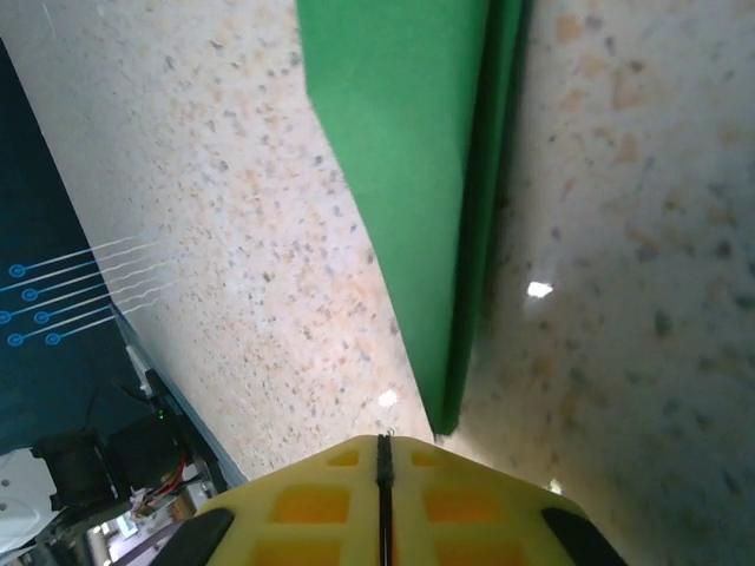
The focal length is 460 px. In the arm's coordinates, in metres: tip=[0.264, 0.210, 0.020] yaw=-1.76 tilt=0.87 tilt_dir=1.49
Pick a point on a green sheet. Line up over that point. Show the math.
Green sheet: pixel (407, 76)
Spot straight below the gripper: (437, 421)
Offset right in the image ≈ -0.004 m
Offset up in the image ≈ 0.069 m
Image right, in the arm's axes = (cos(yaw), sin(yaw)) = (cos(-1.76), sin(-1.76)) = (-0.188, -0.982)
Image up, in the arm's axes = (-sin(yaw), cos(yaw)) = (0.982, -0.188)
Move = offset right × image right + offset up × image up = -0.004 × (-0.188, -0.982) + 0.069 × (0.982, -0.188) = (0.069, -0.009) m
Target = tip + move = (0.264, 0.210) + (0.069, -0.009) = (0.333, 0.201) m
Length of the move = √(0.069² + (-0.009)²) = 0.070 m
Lined up already (within 0.02 m)? 0.070 ≥ 0.02, so no
